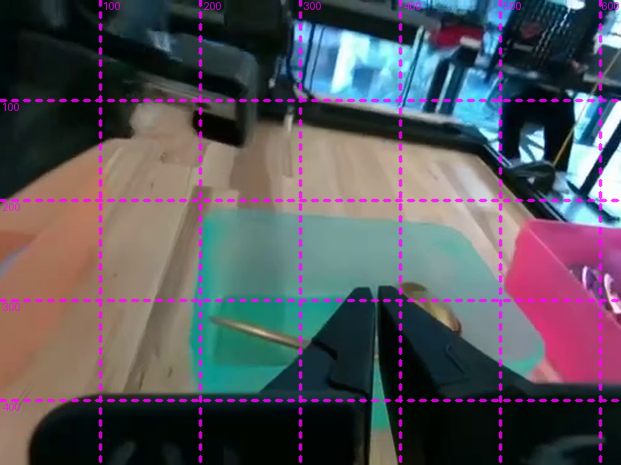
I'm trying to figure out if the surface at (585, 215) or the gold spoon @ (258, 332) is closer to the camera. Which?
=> gold spoon @ (258, 332)
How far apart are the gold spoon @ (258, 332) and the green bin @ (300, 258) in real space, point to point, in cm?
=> 6.6
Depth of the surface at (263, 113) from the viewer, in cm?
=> 61.6
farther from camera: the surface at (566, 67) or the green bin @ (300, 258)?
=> surface at (566, 67)
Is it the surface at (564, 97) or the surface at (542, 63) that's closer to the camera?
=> surface at (542, 63)
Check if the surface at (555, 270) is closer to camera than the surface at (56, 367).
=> No
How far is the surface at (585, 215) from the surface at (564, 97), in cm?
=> 82.0
